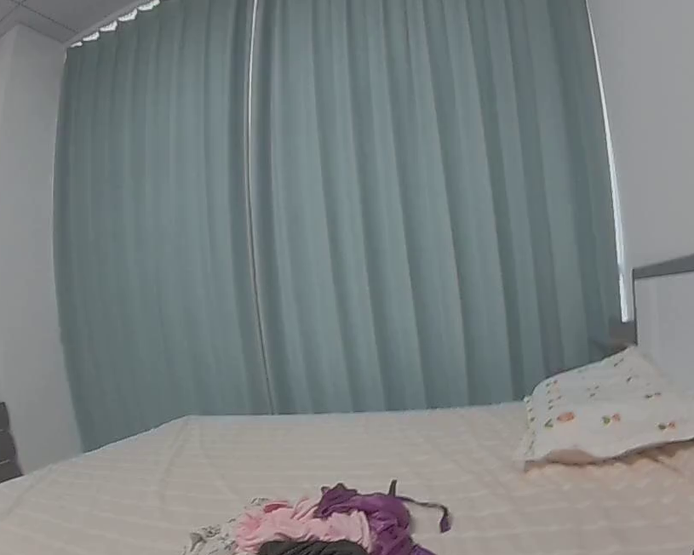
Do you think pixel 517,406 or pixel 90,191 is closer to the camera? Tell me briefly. Checking pixel 517,406 against pixel 90,191, the one with less depth is pixel 517,406.
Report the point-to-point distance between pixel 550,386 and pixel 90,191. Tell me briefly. The vector from pixel 550,386 to pixel 90,191 has a length of 9.5 feet.
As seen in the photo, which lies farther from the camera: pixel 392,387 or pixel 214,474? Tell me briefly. Of the two, pixel 392,387 and pixel 214,474, the farther is pixel 392,387.
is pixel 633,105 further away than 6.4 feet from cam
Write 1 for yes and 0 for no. 0
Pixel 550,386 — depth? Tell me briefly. Pixel 550,386 has a depth from the camera of 4.2 feet.
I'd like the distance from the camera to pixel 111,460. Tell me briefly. The depth of pixel 111,460 is 4.6 feet.
